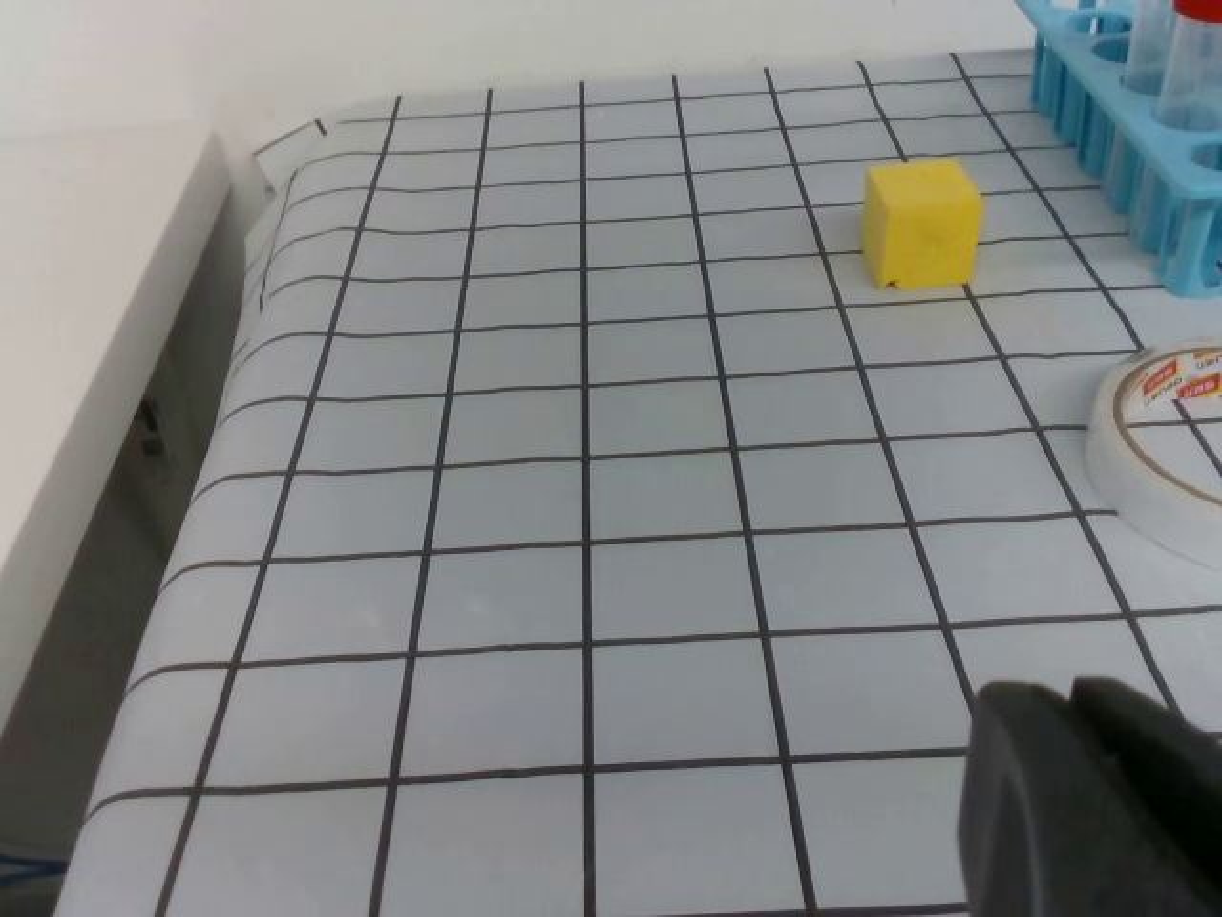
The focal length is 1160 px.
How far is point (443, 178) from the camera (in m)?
0.574
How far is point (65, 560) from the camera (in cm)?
42.5
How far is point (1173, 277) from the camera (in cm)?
45.6
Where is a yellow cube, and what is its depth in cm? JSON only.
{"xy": [923, 205], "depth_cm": 44.6}
